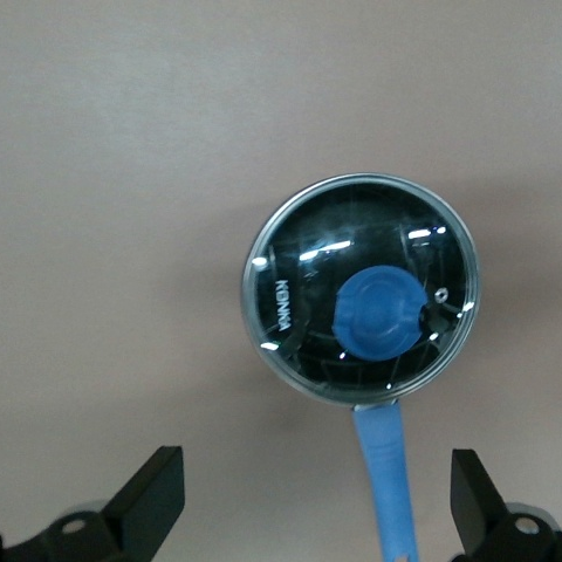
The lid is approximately 17 cm in width.
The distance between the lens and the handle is 37 cm.
